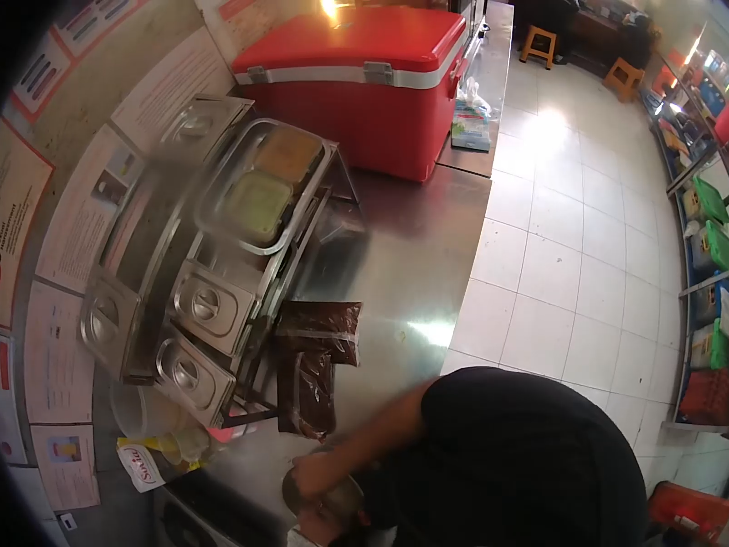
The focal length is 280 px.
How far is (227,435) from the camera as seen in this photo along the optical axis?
1.723ft

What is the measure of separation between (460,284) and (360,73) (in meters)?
0.486

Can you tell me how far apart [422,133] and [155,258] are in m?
0.578

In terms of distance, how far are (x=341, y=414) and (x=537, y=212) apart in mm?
1634

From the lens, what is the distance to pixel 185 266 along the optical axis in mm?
436

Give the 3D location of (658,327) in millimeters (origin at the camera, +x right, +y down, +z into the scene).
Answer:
(1825, 328, 983)

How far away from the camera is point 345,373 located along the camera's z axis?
1199 millimetres

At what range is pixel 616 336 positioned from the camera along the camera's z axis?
111.5cm

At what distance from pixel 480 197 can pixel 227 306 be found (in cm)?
62.7

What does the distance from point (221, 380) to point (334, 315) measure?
285 mm

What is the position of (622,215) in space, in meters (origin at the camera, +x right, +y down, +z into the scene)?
(1.808, -0.441, 1.324)

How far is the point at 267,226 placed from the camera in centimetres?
43.2

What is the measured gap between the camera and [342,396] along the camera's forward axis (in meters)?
1.195

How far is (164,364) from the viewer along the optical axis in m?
0.400

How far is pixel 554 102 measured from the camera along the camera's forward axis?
1844 mm

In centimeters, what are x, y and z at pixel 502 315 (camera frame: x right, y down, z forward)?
(72.1, 22.0, 133.0)

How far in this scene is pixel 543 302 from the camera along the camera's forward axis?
1.287 metres
